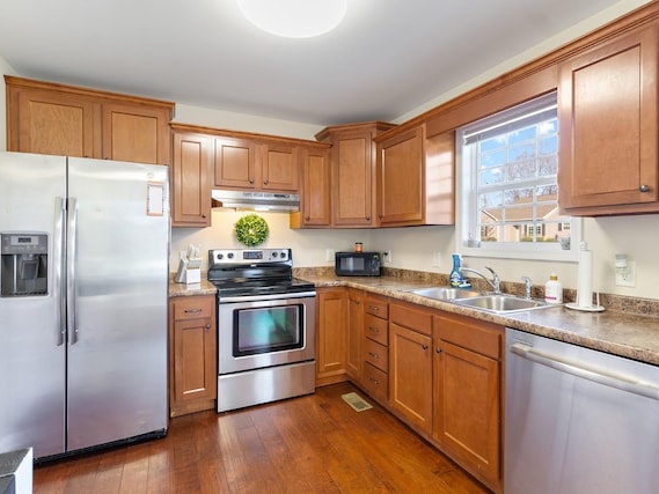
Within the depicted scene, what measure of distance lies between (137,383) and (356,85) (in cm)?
255

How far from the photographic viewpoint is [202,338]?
2.55 metres

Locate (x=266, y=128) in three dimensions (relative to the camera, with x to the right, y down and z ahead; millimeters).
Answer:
(-609, -1156, 3433)

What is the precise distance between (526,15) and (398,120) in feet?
5.26

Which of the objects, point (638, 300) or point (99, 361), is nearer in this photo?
point (638, 300)

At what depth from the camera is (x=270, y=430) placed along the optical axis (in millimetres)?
2331

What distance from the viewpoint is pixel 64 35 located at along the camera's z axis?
2.06 meters

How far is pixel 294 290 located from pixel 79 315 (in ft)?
4.55

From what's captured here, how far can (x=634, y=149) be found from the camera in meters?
1.40

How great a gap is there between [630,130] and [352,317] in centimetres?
215

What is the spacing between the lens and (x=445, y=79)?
256 cm

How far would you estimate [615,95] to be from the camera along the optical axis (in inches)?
57.4

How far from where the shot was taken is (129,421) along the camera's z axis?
2183mm

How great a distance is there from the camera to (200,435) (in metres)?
2.29

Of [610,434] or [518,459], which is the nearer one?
[610,434]

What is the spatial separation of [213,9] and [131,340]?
75.8 inches

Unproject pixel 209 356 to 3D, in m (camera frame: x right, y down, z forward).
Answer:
(-0.88, 0.80, 2.57)

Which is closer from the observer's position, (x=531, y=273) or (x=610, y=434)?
(x=610, y=434)

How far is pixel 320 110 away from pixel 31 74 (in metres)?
2.13

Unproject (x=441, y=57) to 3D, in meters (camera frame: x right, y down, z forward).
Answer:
(0.73, -1.23, 2.24)

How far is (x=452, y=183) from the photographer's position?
2.71m

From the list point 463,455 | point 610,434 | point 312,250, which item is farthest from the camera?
point 312,250

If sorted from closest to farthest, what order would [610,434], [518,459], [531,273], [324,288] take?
[610,434] → [518,459] → [531,273] → [324,288]
